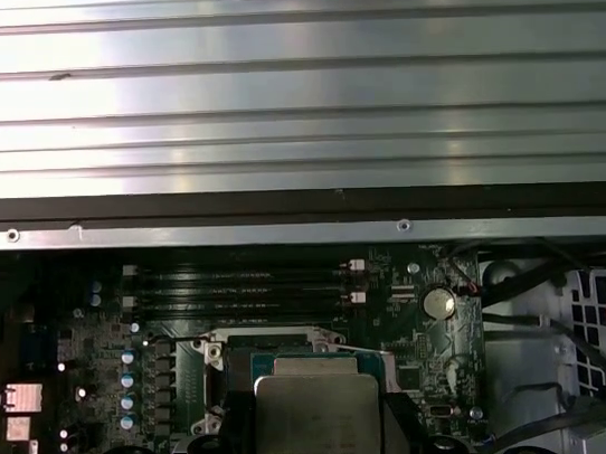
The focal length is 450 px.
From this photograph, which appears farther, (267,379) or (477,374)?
(477,374)

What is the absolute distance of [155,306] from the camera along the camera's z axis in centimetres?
29.3

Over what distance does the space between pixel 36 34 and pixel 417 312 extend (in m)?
0.360

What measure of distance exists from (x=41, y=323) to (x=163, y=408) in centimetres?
10.1

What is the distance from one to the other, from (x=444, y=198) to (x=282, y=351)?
0.176m

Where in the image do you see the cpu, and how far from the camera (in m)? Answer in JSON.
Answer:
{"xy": [318, 418], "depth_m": 0.147}

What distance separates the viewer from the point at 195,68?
1.108 ft

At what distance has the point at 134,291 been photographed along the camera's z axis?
28.3cm

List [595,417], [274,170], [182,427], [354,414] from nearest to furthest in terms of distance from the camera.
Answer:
1. [354,414]
2. [595,417]
3. [182,427]
4. [274,170]

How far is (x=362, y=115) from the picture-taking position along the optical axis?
33.4cm

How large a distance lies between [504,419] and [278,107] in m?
0.270

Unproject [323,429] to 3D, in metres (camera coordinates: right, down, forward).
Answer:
(0.007, 0.067, 0.146)

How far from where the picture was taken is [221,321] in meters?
0.294

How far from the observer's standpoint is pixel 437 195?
0.153m

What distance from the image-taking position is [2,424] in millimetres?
258

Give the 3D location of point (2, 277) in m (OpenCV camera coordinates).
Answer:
(-0.160, 0.027, 0.227)

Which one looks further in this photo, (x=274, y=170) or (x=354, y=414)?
(x=274, y=170)

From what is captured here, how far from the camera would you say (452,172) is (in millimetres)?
331
